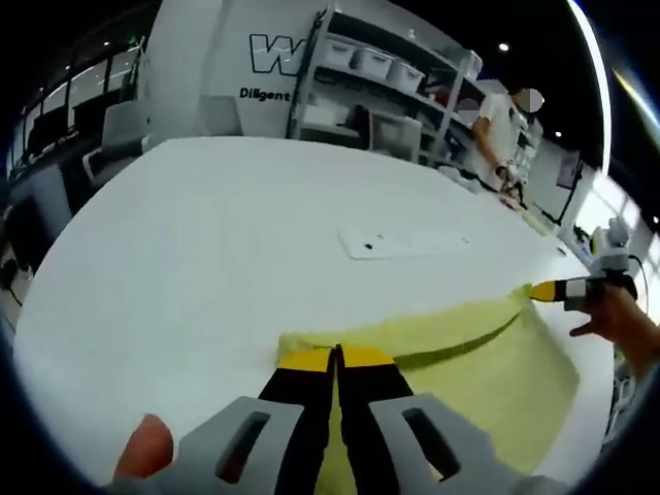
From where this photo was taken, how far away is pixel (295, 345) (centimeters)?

13.5 cm.

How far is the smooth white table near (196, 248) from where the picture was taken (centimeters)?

19.5 cm.

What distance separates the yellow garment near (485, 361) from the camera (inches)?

5.9 in.

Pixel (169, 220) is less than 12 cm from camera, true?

No.

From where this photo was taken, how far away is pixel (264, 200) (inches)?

11.9 in.

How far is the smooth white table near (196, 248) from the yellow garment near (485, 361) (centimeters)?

30.9 cm.

